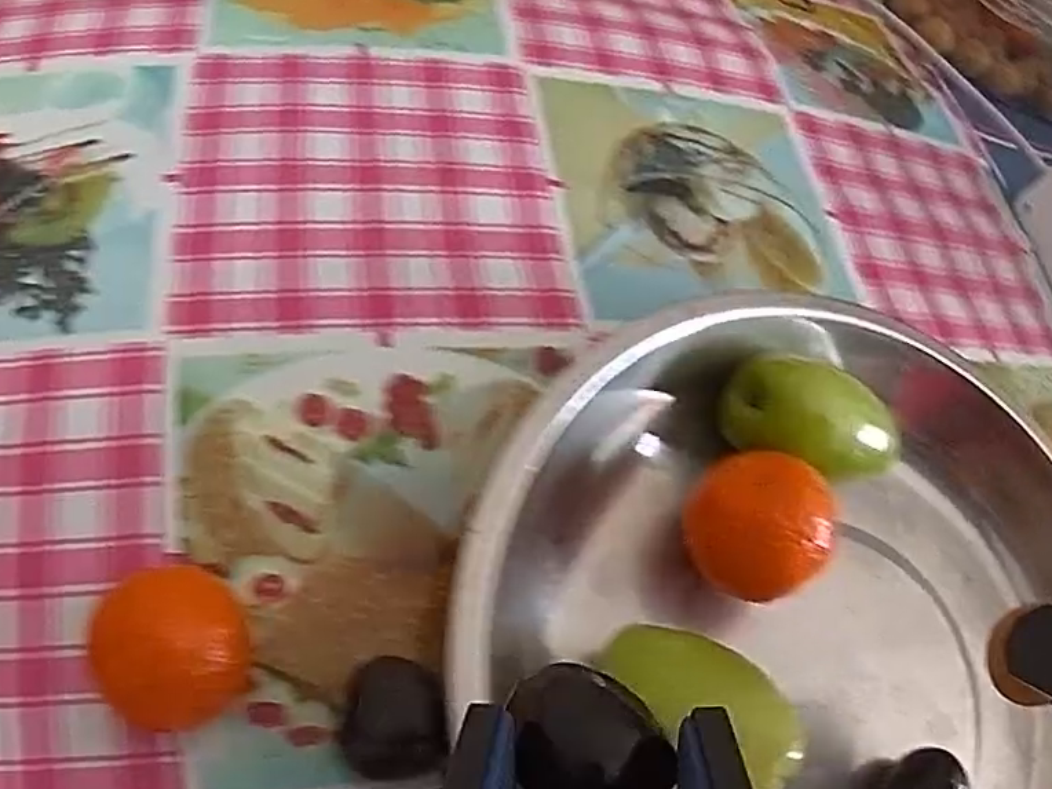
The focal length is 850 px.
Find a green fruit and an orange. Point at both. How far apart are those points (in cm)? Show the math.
Green fruit: pixel (682, 671), depth ≈ 19.1 cm
Orange: pixel (759, 522), depth ≈ 21.0 cm
Difference across the image ≈ 4.0 cm
Depth difference = 21.0 − 19.1 = 1.9 cm
Straight-line distance = √(difference across the image² + depth difference²) = √(4.0² + 1.9²) = 4.4 cm
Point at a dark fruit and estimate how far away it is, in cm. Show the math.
Pixel: (391, 733)
Edge pixels: (392, 657), (392, 780)
Apparent span = 780 − 657 = 123 px
True span ≈ 2.7 cm
Distance = focal length × true span ÷ apparent span = 850 × 2.7 ÷ 123 = 18.7 cm
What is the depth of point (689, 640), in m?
0.198
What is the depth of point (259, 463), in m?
0.205
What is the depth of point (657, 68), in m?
0.322
